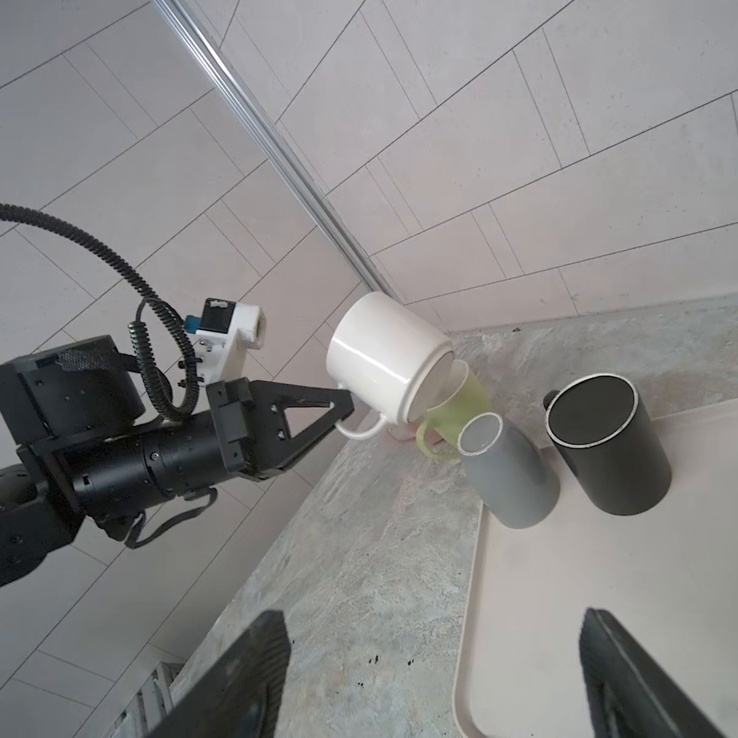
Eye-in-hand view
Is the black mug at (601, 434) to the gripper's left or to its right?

right

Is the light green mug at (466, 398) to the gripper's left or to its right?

right

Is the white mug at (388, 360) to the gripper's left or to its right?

left

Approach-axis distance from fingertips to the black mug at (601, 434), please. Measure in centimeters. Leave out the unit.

22.0

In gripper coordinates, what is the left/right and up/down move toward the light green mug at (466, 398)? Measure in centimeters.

right 4.9 and down 13.7

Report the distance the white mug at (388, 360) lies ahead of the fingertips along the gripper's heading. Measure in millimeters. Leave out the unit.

250

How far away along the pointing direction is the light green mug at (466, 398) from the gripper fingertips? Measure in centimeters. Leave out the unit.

38.3

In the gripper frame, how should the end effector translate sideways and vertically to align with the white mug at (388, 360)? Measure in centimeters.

left 3.0 and down 3.7

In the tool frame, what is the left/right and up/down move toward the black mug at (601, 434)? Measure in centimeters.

right 14.1 and down 8.6

